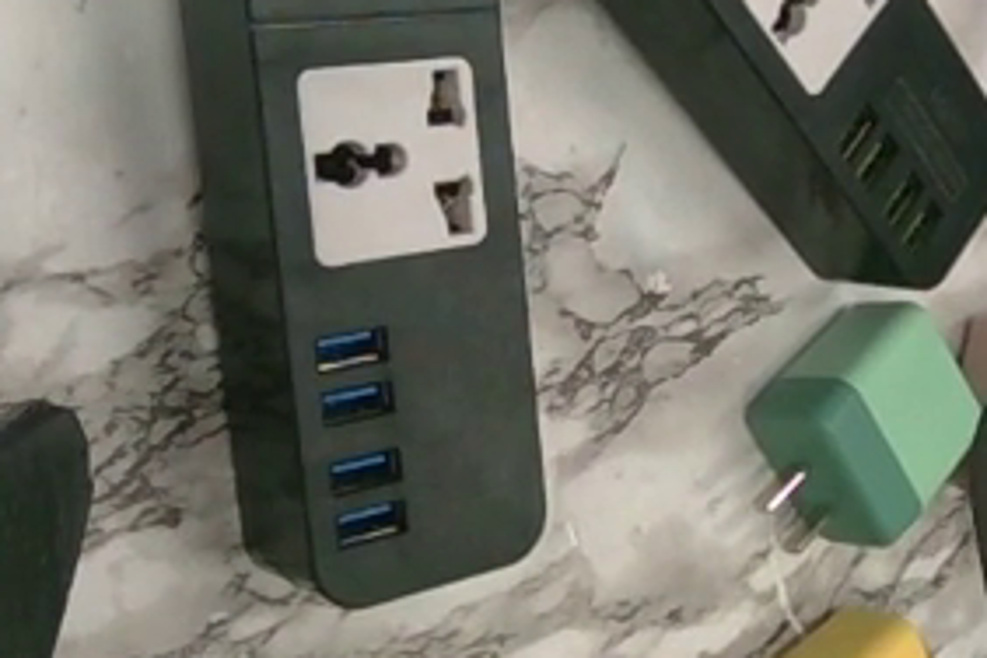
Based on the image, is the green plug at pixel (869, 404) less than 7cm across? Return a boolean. true
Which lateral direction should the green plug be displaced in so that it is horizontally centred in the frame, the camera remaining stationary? left
